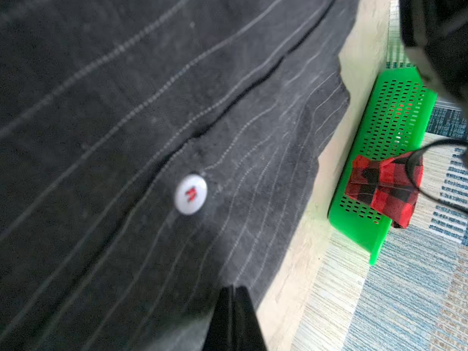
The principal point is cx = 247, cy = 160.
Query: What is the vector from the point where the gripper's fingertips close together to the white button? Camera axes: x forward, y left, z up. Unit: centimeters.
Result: (-1.1, 1.3, 3.9)
